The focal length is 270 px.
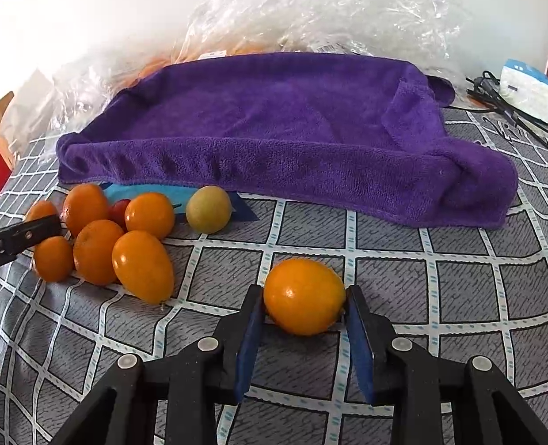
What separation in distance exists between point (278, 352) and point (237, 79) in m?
0.31

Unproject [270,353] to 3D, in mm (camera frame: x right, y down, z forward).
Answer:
(-3, 57, 108)

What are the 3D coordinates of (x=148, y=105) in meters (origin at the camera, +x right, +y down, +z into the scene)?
(-0.164, -0.147, 0.299)

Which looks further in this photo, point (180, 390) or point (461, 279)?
point (461, 279)

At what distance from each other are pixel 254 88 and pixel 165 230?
21.3 cm

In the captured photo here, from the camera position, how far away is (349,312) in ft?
0.33

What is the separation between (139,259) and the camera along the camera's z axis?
0.12 meters

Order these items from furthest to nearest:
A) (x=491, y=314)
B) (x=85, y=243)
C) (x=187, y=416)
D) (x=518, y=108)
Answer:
1. (x=518, y=108)
2. (x=85, y=243)
3. (x=491, y=314)
4. (x=187, y=416)

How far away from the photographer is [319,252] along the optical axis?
0.14 metres

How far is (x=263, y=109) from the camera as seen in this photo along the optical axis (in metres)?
0.24

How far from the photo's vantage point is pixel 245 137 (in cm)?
21.6

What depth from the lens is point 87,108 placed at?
321 millimetres

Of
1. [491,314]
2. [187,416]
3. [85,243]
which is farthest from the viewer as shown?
[85,243]

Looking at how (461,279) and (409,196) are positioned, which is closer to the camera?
(461,279)

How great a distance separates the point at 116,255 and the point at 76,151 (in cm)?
15.4

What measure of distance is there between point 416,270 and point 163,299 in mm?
130

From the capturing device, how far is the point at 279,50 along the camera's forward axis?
34.1 cm

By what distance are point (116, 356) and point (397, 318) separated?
0.14 metres

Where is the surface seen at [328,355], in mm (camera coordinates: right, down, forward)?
(22, 56, 104)

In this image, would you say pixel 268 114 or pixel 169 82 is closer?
pixel 268 114

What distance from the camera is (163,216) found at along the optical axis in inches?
5.95

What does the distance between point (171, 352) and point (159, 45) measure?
0.55m

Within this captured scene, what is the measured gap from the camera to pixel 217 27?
0.35m
